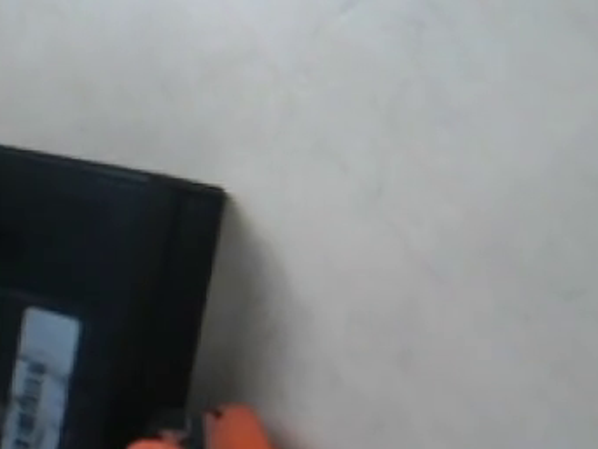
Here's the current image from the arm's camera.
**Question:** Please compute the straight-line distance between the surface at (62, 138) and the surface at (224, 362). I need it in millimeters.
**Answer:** 47 mm

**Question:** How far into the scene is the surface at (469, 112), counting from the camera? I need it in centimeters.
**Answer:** 12 cm

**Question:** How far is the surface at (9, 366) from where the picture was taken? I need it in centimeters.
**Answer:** 11 cm

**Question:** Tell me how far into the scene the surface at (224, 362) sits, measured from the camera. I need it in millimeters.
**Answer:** 129 mm

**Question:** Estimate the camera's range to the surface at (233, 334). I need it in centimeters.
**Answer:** 13 cm

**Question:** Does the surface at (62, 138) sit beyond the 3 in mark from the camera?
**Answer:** Yes

